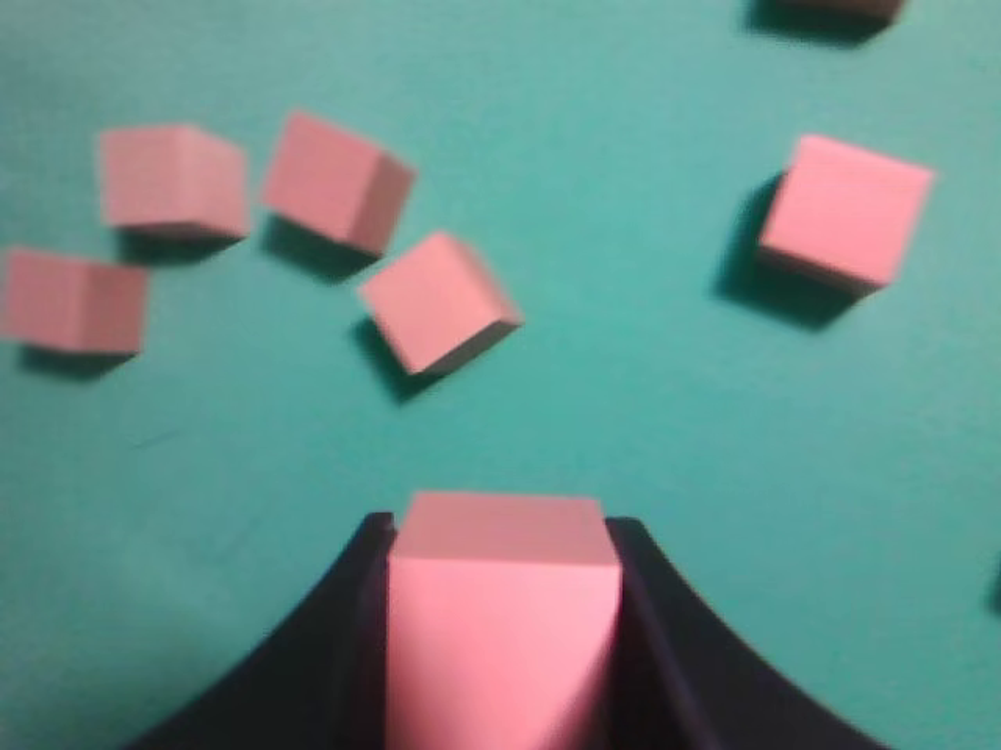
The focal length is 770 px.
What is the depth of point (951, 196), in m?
0.203
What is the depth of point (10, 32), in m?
0.278
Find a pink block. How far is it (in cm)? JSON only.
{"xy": [64, 303], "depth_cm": 23.9}
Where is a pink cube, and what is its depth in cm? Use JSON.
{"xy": [850, 202], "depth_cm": 18.1}
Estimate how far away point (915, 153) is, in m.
0.205
